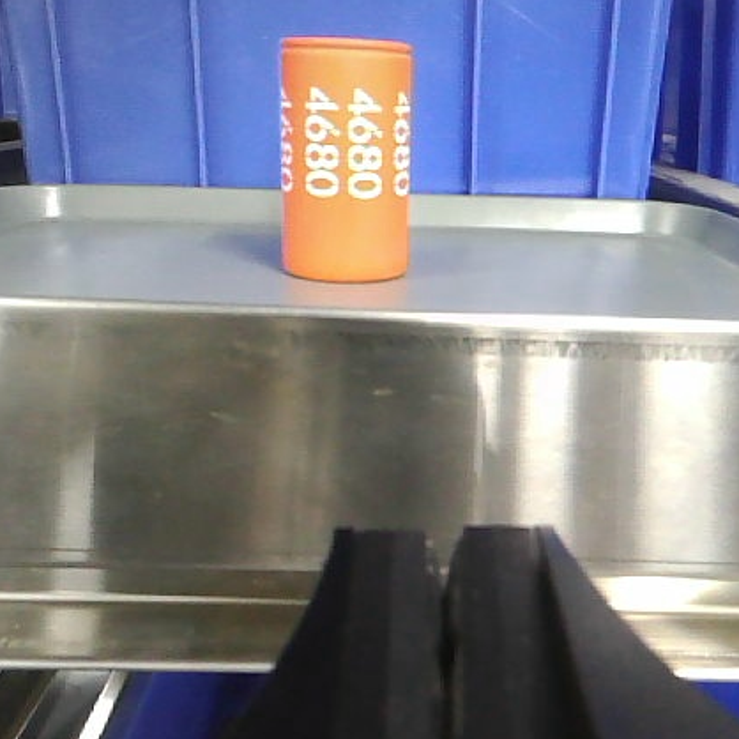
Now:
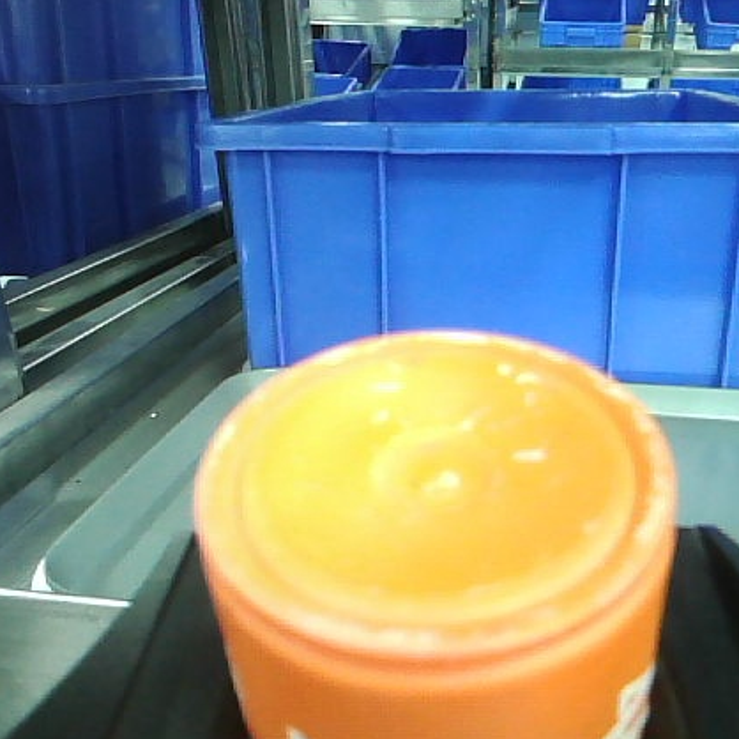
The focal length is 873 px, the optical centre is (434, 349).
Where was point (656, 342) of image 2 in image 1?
[524, 147]
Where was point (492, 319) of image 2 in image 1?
hidden
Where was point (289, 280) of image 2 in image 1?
[76, 77]
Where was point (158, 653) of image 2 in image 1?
on the gripper
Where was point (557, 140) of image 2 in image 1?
out of view
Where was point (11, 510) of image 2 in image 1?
out of view
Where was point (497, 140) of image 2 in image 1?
out of view
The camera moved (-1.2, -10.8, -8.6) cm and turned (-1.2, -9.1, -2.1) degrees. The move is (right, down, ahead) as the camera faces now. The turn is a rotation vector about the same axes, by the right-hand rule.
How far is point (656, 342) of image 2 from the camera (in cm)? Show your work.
Same point in image 1: (524, 147)
Lens distortion: small
Without the rotation = (524, 147) rotated by (1.2, 9.1, 2.1) degrees = (677, 127)
Shift in y = 127 - 342 = -215 px
Pixels from centre = 127 - 349 = -222 px
Depth = (focal length · move down - pixels from centre · move ahead) / shift = (873 · (-10.8) - (-222) · (-8.6)) / (-215) = (-9428.4 - 1909.2) / (-215) = -11337.6 / (-215) = 52.7 cm
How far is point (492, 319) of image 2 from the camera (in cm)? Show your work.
Same point in image 1: hidden, so can't triangulate
Depth ≈ 54.0 cm
